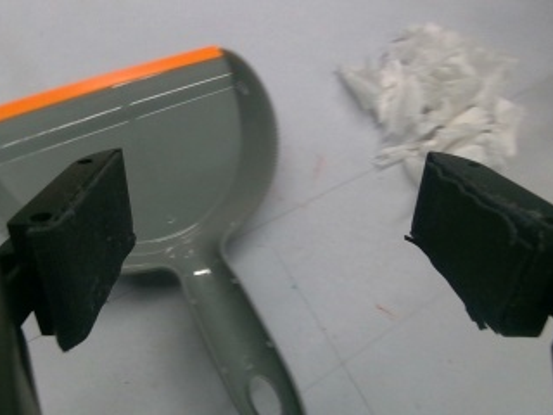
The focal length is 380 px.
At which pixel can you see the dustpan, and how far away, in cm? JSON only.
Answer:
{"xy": [170, 165], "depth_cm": 23.4}

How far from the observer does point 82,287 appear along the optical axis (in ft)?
0.235

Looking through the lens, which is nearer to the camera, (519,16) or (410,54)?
(410,54)

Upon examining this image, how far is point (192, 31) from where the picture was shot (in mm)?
279

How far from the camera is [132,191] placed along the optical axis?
222mm

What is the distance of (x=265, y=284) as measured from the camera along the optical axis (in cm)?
21.9

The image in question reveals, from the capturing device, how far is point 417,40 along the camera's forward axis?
293mm

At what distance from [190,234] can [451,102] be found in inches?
7.90

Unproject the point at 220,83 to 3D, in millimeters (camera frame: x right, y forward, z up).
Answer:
(-40, 265, 88)

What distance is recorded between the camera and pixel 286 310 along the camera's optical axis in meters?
0.216

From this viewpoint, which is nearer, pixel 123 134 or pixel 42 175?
pixel 42 175

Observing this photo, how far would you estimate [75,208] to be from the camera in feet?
0.230

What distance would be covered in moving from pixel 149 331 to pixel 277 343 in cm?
7.0

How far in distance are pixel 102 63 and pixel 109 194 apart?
8.22 inches

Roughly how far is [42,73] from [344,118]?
0.211 m

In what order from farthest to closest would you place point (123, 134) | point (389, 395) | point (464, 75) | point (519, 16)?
1. point (519, 16)
2. point (464, 75)
3. point (123, 134)
4. point (389, 395)

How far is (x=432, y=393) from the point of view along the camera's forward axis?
0.216 metres

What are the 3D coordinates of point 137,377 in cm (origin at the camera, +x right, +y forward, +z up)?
(-7.1, 18.6, -8.7)
